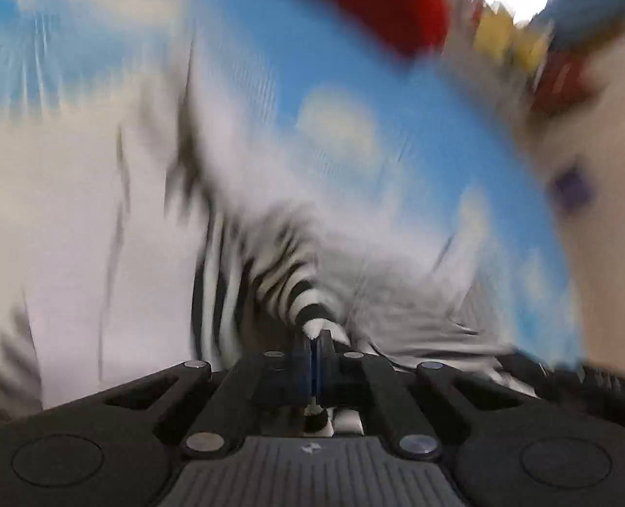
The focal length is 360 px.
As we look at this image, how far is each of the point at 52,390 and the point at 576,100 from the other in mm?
1779

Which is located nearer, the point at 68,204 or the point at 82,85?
the point at 68,204

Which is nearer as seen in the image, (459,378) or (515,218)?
(459,378)

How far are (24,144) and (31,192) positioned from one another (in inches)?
1.42

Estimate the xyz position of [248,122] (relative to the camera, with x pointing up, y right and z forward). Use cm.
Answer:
(11.4, -5.6, 29.6)

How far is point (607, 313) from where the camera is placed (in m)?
1.106

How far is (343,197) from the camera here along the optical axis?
0.342 metres

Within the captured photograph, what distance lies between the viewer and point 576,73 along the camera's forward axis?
1124mm

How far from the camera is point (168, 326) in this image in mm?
189

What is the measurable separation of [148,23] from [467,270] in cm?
46.8

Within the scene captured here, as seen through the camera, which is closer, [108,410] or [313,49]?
[108,410]

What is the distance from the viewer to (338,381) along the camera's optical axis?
0.330ft

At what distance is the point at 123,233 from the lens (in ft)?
0.639

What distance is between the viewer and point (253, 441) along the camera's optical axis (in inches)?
2.40

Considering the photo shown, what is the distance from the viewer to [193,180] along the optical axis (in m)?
0.240

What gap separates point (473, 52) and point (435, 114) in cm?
79.3

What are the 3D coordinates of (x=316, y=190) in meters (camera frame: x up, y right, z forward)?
(0.056, 0.003, 0.319)
